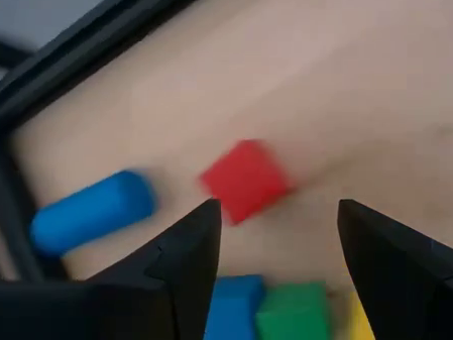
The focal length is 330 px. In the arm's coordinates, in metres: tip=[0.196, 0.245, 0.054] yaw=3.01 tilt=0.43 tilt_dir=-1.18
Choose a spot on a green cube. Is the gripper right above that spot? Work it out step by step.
Green cube: pixel (296, 307)
Where the gripper would land: (294, 201)
Error right in the picture ≈ 0.002 m
Error up in the picture ≈ -0.045 m
Picture right, in the arm's axes = (cos(yaw), sin(yaw)) = (cos(3.01), sin(3.01)) = (-0.991, 0.131)
Picture up, in the arm's axes = (-sin(yaw), cos(yaw)) = (-0.131, -0.991)
Move = error right · picture right + error up · picture up = 0.002 · (-0.991, 0.131) + (-0.045) · (-0.131, -0.991) = (0.004, 0.045) m
Goal = tip + move = (0.196, 0.245) + (0.004, 0.045) = (0.200, 0.290) m
Length of the move = √(0.004² + 0.045²) = 0.045 m
Lined up (within 0.02 m)? 0.045 ≥ 0.02, so no
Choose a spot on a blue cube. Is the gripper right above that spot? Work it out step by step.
Blue cube: pixel (234, 302)
Where the gripper would land: (294, 201)
Error right in the picture ≈ -0.025 m
Error up in the picture ≈ -0.044 m
Picture right, in the arm's axes = (cos(yaw), sin(yaw)) = (cos(3.01), sin(3.01)) = (-0.991, 0.131)
Picture up, in the arm's axes = (-sin(yaw), cos(yaw)) = (-0.131, -0.991)
Move = error right · picture right + error up · picture up = -0.025 · (-0.991, 0.131) + (-0.044) · (-0.131, -0.991) = (0.031, 0.040) m
Goal = tip + move = (0.196, 0.245) + (0.031, 0.040) = (0.227, 0.285) m
Length of the move = √(0.031² + 0.040²) = 0.051 m
Lined up (within 0.02 m)? 0.051 ≥ 0.02, so no
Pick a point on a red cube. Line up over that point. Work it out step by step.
Red cube: pixel (245, 180)
Where the gripper would land: (294, 201)
Error right in the picture ≈ -0.020 m
Error up in the picture ≈ 0.012 m
Picture right, in the arm's axes = (cos(yaw), sin(yaw)) = (cos(3.01), sin(3.01)) = (-0.991, 0.131)
Picture up, in the arm's axes = (-sin(yaw), cos(yaw)) = (-0.131, -0.991)
Move = error right · picture right + error up · picture up = -0.020 · (-0.991, 0.131) + 0.012 · (-0.131, -0.991) = (0.018, -0.015) m
Goal = tip + move = (0.196, 0.245) + (0.018, -0.015) = (0.214, 0.230) m
Length of the move = √(0.018² + (-0.015)²) = 0.023 m
Lined up before moving (within 0.02 m)? 0.023 ≥ 0.02, so no
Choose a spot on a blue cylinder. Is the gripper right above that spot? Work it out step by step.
Blue cylinder: pixel (90, 211)
Where the gripper would land: (294, 201)
Error right in the picture ≈ -0.103 m
Error up in the picture ≈ -0.005 m
Picture right, in the arm's axes = (cos(yaw), sin(yaw)) = (cos(3.01), sin(3.01)) = (-0.991, 0.131)
Picture up, in the arm's axes = (-sin(yaw), cos(yaw)) = (-0.131, -0.991)
Move = error right · picture right + error up · picture up = -0.103 · (-0.991, 0.131) + (-0.005) · (-0.131, -0.991) = (0.103, -0.009) m
Goal = tip + move = (0.196, 0.245) + (0.103, -0.009) = (0.299, 0.236) m
Length of the move = √(0.103² + (-0.009)²) = 0.103 m
Lined up (within 0.02 m)? 0.103 ≥ 0.02, so no
